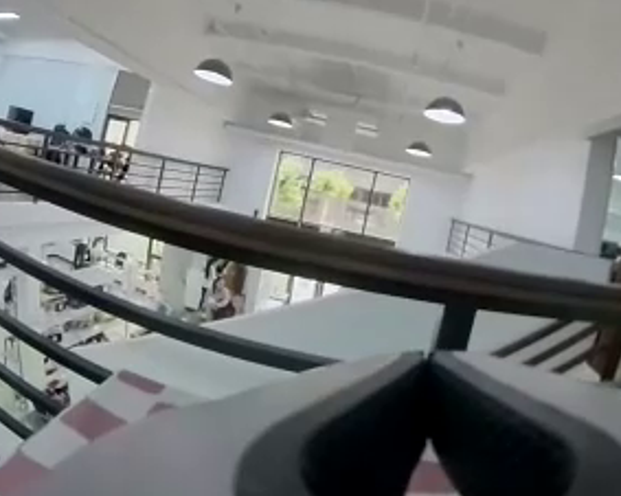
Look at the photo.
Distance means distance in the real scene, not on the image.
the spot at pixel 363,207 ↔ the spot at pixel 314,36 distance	2.7 meters.
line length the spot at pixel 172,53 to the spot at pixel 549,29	5.2 meters.
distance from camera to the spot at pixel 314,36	4.2 meters.
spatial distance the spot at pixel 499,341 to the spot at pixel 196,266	5.2 meters.
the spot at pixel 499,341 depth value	1.9 meters.
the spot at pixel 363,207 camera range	5.2 meters.
